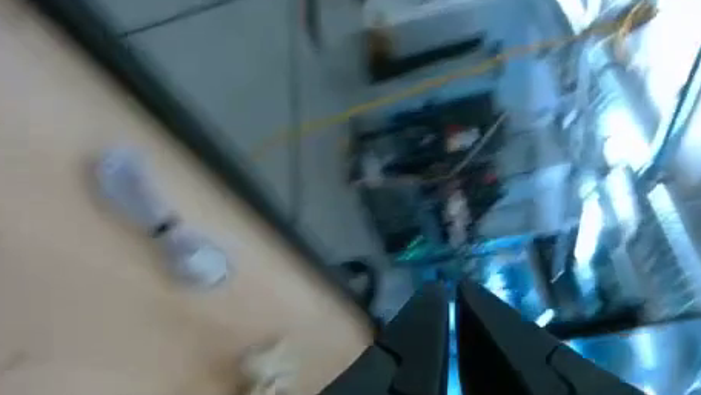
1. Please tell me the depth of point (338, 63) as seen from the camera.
171.6 inches
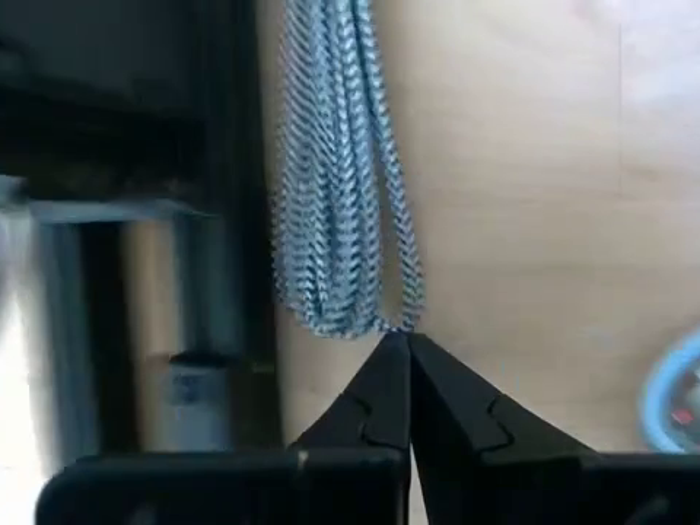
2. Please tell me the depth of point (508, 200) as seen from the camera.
3.9 inches
